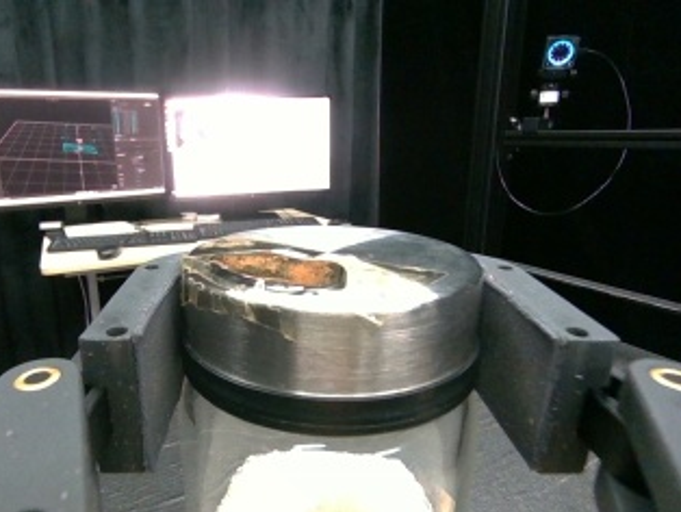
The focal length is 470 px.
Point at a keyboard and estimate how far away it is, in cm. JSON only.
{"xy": [79, 244], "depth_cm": 155.2}
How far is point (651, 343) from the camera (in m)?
1.065
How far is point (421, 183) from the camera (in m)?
1.512
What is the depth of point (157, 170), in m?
1.839
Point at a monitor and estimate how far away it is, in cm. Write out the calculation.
Location: (63, 146)
Edges: (57, 93), (62, 205)
Apparent size = sqrt((62 - 57)^2 + (205 - 93)^2) = 112 px
Real size: about 38.8 cm
Depth = focal length * real size / apparent size = 470 * 38.8 / 112 = 162.8 cm
